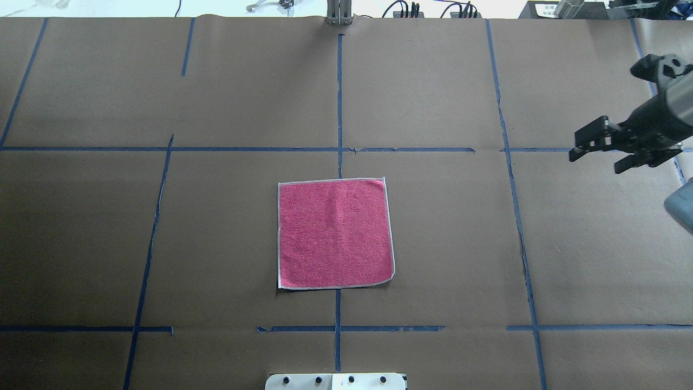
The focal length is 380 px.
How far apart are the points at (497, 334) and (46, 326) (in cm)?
89.5
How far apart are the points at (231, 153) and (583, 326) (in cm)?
84.3
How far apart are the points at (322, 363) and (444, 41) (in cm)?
84.7
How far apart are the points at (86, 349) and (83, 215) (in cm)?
28.0
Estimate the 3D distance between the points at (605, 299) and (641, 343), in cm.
10.0
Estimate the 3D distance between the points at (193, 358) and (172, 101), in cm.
59.9
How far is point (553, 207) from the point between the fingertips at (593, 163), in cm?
19.4
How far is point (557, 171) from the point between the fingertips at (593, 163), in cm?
21.2
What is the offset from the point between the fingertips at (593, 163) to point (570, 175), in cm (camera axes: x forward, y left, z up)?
20.3, -7.9, -1.1
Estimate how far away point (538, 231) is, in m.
0.828
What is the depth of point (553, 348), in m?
0.747
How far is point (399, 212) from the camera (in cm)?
84.6
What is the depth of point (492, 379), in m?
0.727
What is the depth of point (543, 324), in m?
0.762
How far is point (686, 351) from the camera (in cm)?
75.2
